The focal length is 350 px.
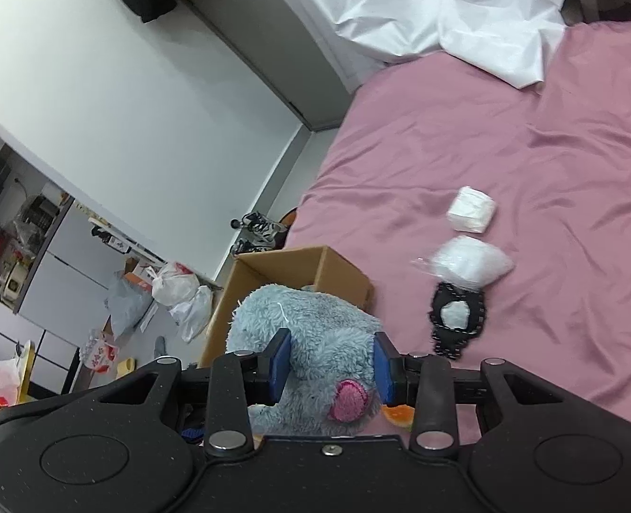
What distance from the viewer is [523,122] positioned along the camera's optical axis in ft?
1.185

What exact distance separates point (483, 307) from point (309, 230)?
30.4cm

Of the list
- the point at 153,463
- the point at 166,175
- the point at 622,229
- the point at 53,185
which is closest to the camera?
the point at 153,463

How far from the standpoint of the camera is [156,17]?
41.92 inches

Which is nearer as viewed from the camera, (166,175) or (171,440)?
(171,440)

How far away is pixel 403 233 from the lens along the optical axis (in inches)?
16.13

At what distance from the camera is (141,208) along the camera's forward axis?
1249 mm

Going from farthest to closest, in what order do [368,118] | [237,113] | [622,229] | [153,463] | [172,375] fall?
[237,113]
[368,118]
[622,229]
[172,375]
[153,463]

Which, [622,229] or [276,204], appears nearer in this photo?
[622,229]

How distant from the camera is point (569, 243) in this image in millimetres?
259

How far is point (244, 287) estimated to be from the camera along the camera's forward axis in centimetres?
44.7

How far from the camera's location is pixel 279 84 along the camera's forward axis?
5.080ft

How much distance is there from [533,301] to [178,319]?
1.419 m

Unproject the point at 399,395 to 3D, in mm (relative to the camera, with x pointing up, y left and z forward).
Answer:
(-39, -23, 93)

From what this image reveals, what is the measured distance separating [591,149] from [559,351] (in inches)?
8.64

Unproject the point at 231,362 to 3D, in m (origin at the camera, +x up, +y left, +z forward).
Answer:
(-0.029, 0.023, 0.092)

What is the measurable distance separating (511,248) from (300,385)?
0.866 ft

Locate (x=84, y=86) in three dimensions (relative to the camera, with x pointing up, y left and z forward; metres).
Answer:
(0.630, 0.878, 1.002)

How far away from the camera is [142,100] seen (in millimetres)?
1182

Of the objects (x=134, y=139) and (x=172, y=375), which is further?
(x=134, y=139)

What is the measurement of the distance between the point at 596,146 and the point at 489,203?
145 millimetres

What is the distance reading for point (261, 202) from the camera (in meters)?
1.596

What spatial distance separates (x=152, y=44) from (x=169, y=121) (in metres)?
0.360
